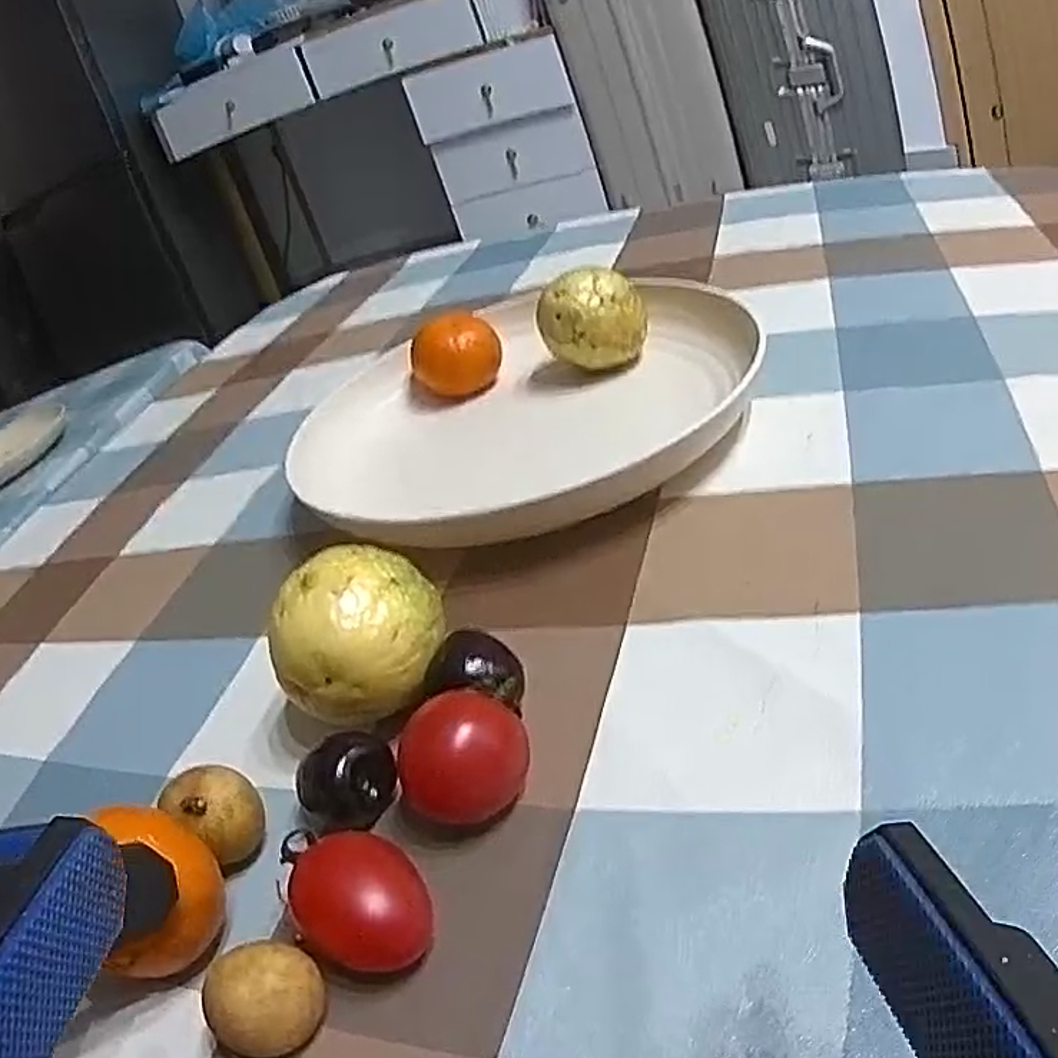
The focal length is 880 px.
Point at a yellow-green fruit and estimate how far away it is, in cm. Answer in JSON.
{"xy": [352, 616], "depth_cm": 22.1}
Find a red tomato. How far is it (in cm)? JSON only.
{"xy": [463, 752], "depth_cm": 19.5}
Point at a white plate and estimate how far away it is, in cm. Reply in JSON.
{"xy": [2, 455], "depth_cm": 95.3}
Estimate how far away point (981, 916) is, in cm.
8.4
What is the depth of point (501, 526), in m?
0.277
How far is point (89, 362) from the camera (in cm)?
237.6
